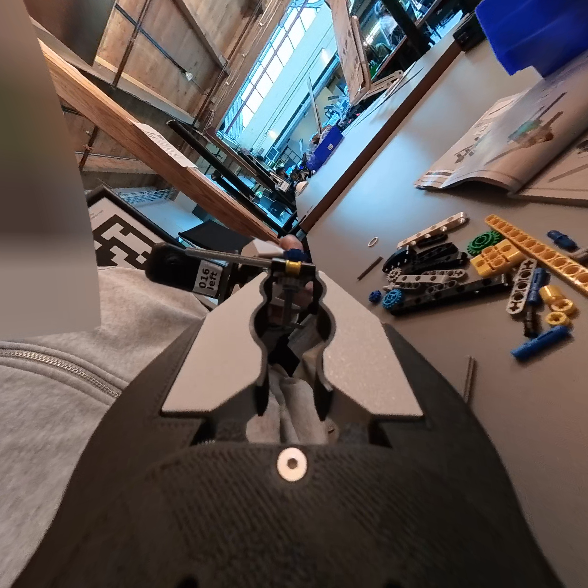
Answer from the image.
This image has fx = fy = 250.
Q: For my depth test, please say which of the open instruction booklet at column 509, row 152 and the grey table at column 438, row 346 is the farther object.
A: The open instruction booklet.
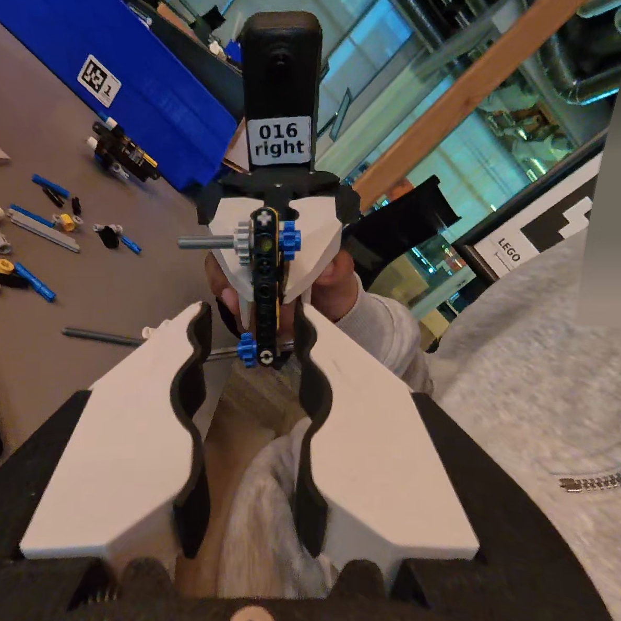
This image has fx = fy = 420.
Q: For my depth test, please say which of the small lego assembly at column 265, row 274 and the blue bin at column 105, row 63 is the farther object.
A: The blue bin.
